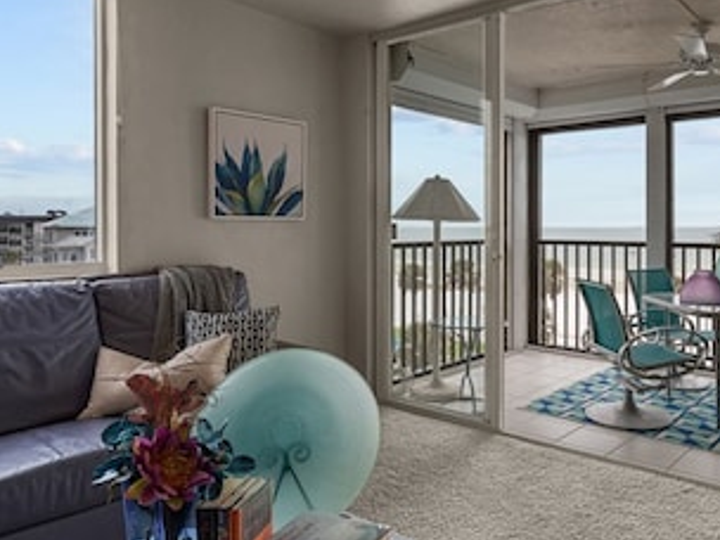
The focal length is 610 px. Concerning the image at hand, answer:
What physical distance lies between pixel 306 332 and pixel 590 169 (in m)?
3.26

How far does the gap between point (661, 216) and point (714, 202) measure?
0.46 meters

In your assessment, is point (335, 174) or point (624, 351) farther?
point (335, 174)

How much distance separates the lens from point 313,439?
143 cm

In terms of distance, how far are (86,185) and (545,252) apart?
13.7ft

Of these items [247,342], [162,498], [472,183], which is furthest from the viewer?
[472,183]

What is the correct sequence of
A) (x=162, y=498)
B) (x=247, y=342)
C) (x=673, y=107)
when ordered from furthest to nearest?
(x=673, y=107) > (x=247, y=342) > (x=162, y=498)

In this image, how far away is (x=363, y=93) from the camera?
13.6 ft

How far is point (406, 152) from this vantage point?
4079 mm

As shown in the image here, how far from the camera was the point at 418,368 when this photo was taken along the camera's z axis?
4370mm

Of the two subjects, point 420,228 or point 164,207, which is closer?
point 164,207

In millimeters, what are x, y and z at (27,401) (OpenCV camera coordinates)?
(-1217, 479, 2721)

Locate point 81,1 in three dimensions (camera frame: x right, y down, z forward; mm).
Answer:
(-1322, -1338, 3255)

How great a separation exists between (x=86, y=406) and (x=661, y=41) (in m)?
4.18

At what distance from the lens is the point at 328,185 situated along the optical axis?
4264 mm

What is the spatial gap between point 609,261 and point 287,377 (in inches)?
195

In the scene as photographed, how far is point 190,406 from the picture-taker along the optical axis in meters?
1.39

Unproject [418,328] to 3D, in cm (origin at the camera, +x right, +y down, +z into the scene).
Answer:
(44, 39, 437)

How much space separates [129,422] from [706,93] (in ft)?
16.3

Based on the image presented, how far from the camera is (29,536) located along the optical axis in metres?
2.25

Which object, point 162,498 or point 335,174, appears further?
point 335,174

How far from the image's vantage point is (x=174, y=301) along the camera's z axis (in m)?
3.18

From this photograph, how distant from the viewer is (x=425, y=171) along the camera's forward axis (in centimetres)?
397
